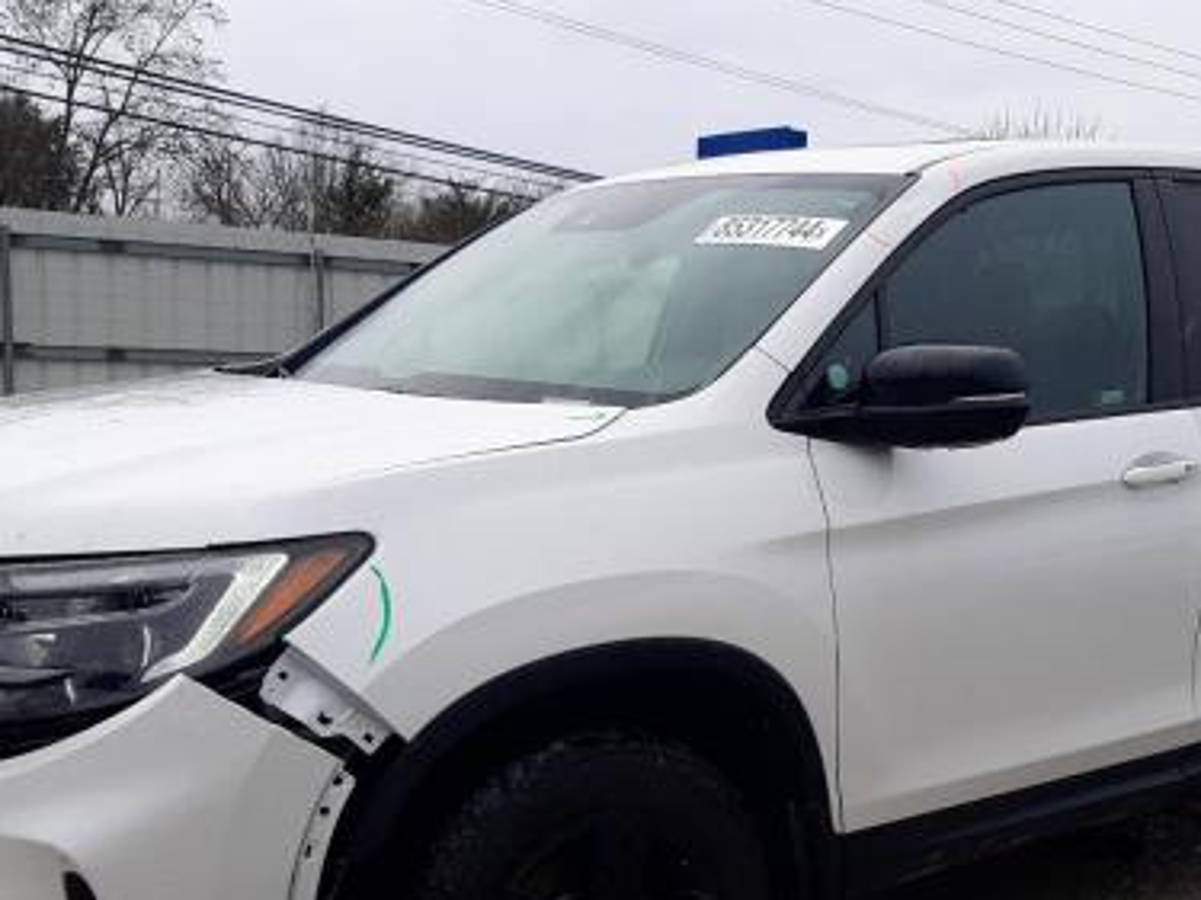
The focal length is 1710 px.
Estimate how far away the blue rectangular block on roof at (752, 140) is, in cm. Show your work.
Endpoints: (695, 146), (809, 135)
Actual size ≈ 32.1 cm
Size in the image = √((809 − 695)² + (146 − 135)²) = 115 px
Distance = focal length × actual size / size in the image = 1710 × 32.1 / 115 = 477.3 cm
